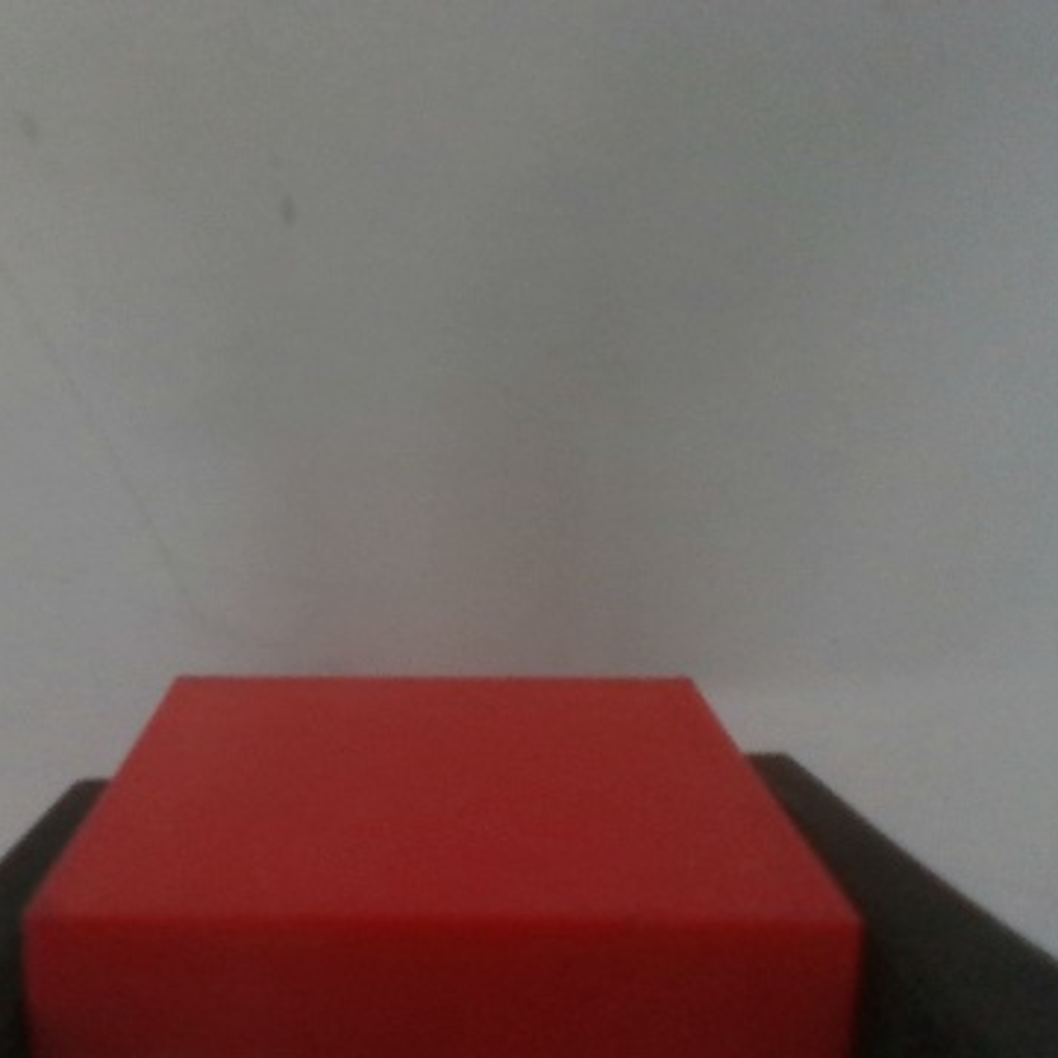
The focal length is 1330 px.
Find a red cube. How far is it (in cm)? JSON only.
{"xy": [412, 868], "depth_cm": 8.9}
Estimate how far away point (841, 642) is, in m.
0.164
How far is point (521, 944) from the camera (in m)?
0.084
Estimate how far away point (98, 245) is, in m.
0.151
